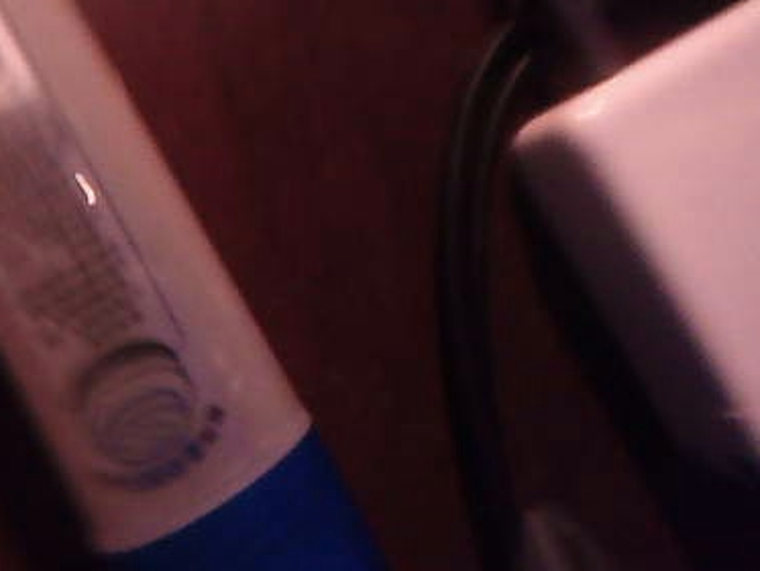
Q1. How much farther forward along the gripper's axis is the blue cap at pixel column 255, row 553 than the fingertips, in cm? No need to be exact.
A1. 2 centimetres

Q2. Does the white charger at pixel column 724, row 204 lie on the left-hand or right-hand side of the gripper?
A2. right

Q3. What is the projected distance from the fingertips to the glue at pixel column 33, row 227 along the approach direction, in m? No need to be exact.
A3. 0.05 metres

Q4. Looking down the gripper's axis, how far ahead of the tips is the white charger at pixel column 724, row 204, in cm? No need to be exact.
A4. 8 centimetres

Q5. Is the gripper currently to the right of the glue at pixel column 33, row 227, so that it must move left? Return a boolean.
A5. true

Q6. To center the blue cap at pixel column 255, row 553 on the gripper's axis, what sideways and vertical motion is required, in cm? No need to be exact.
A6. right 1 centimetre and down 4 centimetres

